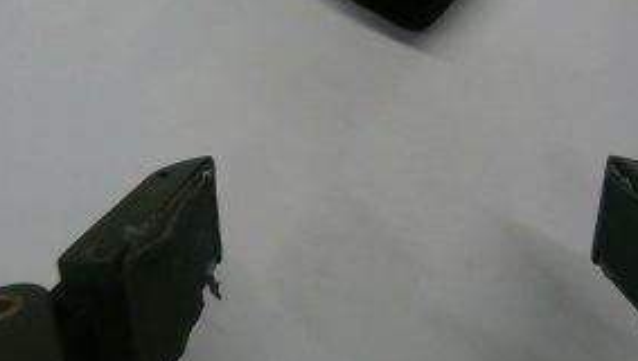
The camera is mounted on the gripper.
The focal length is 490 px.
Q: the depth at pixel x=569, y=217, in centimetres?
A: Roughly 11.9 centimetres.
Q: the depth at pixel x=564, y=190, in centimetres?
A: Roughly 12.2 centimetres.
Q: the depth at pixel x=107, y=68, in centimetres?
A: Roughly 15.5 centimetres.
Q: the depth at pixel x=560, y=249, in centimetres?
A: Roughly 11.6 centimetres.
